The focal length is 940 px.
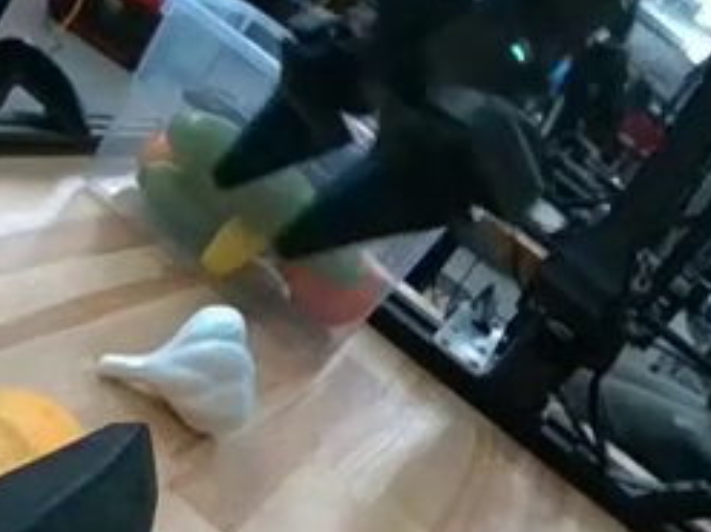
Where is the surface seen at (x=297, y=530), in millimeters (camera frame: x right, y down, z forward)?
(-27, 130, 454)

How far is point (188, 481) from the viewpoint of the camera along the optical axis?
0.434 metres

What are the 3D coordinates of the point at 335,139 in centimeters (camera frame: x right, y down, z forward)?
(-0.9, -6.2, 46.7)

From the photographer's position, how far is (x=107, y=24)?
4620 millimetres

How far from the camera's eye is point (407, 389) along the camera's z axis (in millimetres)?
710

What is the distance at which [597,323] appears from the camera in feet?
2.354

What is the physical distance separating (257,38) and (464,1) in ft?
1.187

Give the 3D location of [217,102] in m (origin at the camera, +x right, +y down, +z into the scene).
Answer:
(-0.087, -0.104, 0.607)

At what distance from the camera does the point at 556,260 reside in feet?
2.388

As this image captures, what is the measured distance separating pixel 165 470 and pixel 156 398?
5.6 cm

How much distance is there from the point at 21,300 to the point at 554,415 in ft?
1.525

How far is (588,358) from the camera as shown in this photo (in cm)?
74.9

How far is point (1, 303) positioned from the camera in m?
0.468

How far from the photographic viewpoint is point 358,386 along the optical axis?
0.654 meters

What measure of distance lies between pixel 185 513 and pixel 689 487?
0.479 m

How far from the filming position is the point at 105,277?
559 millimetres
